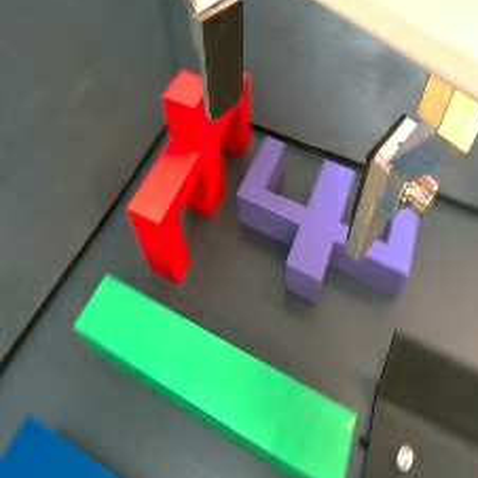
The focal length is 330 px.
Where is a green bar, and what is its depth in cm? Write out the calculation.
Position in the image: (288, 424)
Edges: (94, 297), (348, 461)
Apparent size = √((348 − 94)² + (461 − 297)²) = 302 px
Physical size ≈ 19.7 cm
Depth = focal length × physical size / apparent size = 330 × 19.7 / 302 = 21.5 cm
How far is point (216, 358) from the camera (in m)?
0.227
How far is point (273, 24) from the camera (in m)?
0.367
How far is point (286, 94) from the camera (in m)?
0.369
